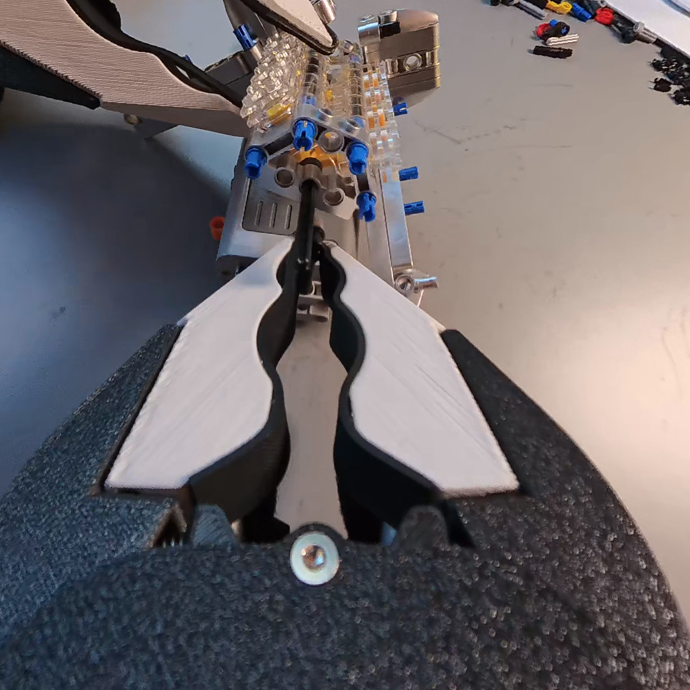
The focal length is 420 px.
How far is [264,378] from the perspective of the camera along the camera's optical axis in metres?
0.083

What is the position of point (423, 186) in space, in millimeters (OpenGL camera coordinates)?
(41, 87, -216)

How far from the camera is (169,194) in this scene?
19.2 centimetres

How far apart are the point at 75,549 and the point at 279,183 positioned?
0.110 metres

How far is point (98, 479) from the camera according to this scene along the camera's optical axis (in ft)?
0.215

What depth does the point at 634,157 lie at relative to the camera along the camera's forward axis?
9.61 inches

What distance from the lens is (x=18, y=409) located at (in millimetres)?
154

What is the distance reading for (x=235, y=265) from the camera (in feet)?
0.515

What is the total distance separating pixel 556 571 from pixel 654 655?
1.1 centimetres

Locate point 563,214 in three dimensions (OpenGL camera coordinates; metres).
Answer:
(0.115, 0.072, -0.223)

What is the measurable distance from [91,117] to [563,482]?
257mm

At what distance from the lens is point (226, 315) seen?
98 millimetres

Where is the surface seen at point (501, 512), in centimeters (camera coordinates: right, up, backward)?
(2.2, -2.3, -6.7)

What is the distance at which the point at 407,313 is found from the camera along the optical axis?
0.102 m

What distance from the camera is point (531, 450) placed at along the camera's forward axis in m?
0.075

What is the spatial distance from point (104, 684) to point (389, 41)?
190 mm
